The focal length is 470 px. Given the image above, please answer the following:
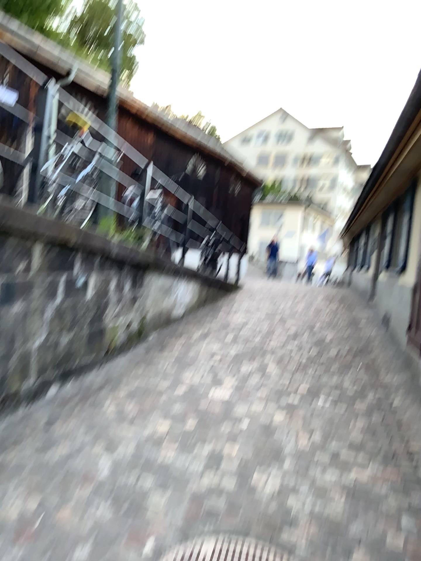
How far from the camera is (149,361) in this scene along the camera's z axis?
4422 millimetres

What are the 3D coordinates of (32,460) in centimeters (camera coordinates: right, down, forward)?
(-97, 102, 256)

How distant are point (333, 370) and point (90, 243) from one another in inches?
104

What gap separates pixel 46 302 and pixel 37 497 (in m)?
1.48

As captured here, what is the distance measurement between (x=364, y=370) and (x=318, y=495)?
8.15ft

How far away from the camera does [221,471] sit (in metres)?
2.62

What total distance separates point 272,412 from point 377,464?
86cm

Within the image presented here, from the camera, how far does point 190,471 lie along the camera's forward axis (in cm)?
259

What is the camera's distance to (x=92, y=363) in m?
4.18

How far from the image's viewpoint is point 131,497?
90.7 inches

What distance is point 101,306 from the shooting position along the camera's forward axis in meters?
4.26

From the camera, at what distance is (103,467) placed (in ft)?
8.34

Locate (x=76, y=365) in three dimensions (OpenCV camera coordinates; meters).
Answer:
(-1.12, 0.77, 3.94)

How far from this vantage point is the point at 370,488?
103 inches

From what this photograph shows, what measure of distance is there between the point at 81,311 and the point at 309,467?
218 centimetres

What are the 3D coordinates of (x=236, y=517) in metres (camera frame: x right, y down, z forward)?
(0.13, 1.16, 2.22)

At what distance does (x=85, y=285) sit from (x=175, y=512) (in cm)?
220

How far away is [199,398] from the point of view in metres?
3.64
